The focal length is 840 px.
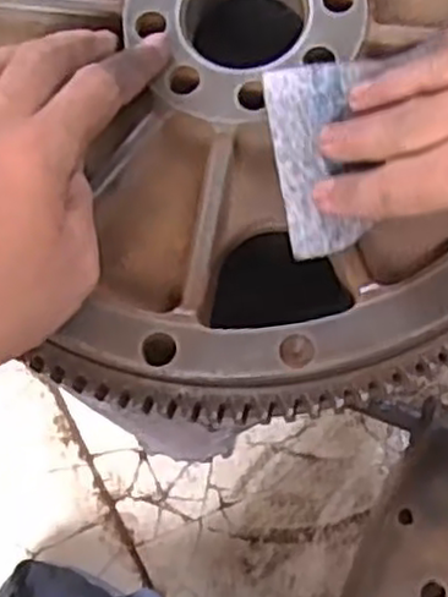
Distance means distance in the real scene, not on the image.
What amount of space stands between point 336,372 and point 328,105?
0.106 metres

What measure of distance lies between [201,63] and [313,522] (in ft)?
1.309

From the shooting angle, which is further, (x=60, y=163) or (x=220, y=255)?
(x=220, y=255)

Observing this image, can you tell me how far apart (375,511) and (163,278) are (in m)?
0.357

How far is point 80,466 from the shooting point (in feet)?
2.204

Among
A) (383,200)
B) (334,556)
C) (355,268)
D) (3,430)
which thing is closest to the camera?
(383,200)

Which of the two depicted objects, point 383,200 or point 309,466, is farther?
point 309,466

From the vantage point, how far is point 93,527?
0.659 m

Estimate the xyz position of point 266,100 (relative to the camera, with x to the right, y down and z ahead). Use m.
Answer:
(0.017, -0.076, 0.329)

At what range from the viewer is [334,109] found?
331mm

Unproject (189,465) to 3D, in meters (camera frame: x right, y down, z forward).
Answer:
(-0.027, 0.131, 0.657)

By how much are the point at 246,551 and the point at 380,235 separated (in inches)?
15.16

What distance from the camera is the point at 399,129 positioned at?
28.3 centimetres

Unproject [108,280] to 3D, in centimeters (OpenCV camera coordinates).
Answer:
(-4.3, -0.6, 32.5)

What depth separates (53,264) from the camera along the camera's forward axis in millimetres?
287

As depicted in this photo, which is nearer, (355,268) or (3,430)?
(355,268)

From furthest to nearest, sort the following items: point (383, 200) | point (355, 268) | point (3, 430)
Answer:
1. point (3, 430)
2. point (355, 268)
3. point (383, 200)

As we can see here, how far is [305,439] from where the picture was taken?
648mm

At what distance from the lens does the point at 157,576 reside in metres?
0.641

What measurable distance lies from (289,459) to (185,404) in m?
0.351

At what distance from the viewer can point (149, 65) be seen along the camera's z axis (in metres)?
0.328

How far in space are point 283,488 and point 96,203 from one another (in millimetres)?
367

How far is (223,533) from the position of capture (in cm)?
64.1
